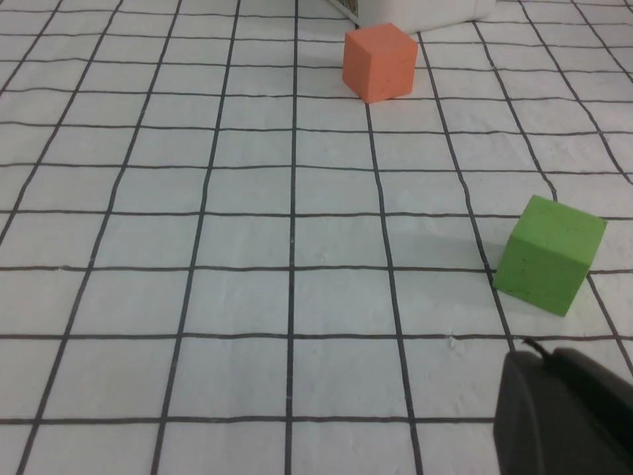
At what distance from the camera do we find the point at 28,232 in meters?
0.31

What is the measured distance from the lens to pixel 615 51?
0.47m

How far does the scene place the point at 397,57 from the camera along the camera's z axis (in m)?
0.39

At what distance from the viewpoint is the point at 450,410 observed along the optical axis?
244 millimetres

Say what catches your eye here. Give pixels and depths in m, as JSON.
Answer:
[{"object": "green cube", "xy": [550, 254], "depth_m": 0.261}]

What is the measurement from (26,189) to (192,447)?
187 mm

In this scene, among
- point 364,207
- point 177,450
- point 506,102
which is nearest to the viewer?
point 177,450

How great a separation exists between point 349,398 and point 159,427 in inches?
3.03

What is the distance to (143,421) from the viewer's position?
0.771 feet

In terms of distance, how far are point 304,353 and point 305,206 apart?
0.321ft

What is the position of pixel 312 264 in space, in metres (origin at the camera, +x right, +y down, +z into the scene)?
(-0.002, 0.013, 0.299)

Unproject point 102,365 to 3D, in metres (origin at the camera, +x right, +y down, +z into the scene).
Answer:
(-0.091, 0.054, 0.253)

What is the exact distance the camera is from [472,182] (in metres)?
0.35

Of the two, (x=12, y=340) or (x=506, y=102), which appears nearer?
(x=12, y=340)

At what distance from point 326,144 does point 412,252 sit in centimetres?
10.2

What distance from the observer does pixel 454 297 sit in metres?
0.29

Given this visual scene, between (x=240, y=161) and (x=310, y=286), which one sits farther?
(x=240, y=161)

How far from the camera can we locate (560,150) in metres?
0.38
